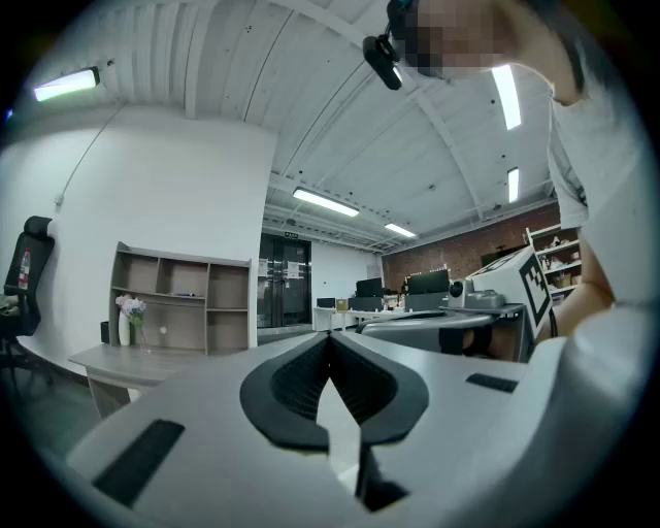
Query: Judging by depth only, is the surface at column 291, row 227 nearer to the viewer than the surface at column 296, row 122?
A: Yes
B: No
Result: B
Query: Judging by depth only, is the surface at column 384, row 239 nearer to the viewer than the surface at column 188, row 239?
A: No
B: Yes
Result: A
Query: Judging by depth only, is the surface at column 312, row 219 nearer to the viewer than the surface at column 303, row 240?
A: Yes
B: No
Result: A
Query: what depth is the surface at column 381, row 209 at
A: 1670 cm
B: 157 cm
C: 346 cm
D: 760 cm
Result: C
